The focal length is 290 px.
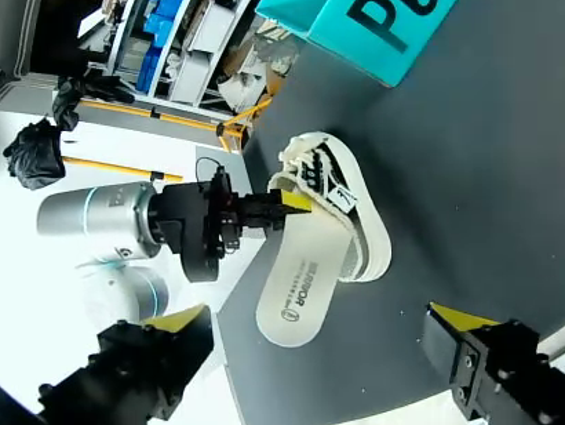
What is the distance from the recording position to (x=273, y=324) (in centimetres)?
27.7

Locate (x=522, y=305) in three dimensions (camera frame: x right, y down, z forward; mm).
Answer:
(217, 89, 188)

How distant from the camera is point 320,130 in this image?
1.634 feet

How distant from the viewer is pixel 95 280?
0.34 meters

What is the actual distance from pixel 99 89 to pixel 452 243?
228.4 centimetres

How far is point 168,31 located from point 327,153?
2.12 m

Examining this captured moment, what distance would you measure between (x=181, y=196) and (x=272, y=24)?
1923mm

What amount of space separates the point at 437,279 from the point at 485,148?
151 millimetres

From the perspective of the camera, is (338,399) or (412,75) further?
(338,399)

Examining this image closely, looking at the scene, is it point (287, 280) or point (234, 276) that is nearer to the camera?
point (287, 280)

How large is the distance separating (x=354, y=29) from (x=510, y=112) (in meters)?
0.20

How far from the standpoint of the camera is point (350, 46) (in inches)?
11.65

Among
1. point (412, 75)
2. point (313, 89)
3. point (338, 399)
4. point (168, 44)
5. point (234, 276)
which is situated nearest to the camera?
point (412, 75)

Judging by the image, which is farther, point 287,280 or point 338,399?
point 338,399

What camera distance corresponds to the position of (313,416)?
1.370 feet

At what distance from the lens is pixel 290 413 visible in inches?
18.74

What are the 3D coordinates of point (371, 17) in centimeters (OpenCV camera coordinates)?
(9.6, -22.7, 27.0)

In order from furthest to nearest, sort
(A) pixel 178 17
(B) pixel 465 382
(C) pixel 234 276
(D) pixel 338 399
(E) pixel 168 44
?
(E) pixel 168 44
(A) pixel 178 17
(C) pixel 234 276
(D) pixel 338 399
(B) pixel 465 382

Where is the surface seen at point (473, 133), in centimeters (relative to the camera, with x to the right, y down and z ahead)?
(20.2, -8.6, 25.3)

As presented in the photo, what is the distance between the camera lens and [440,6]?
0.27m

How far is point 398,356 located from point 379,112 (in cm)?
32.9

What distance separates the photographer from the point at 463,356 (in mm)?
69

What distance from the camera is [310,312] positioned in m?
0.28
